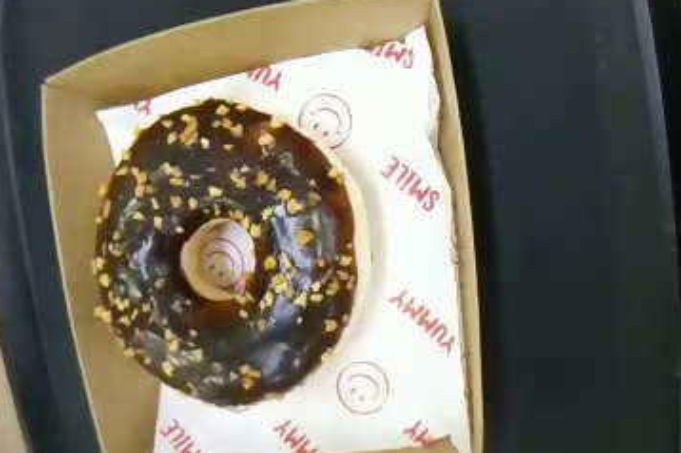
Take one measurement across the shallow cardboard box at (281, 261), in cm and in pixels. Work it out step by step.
Physical size ≈ 13.4 cm
Endpoints: (68, 289), (472, 237)
Size in pixels = √((472 − 68)² + (289 − 237)²) = 407 px
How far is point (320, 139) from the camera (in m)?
0.216
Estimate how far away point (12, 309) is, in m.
0.260
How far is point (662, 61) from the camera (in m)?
0.188
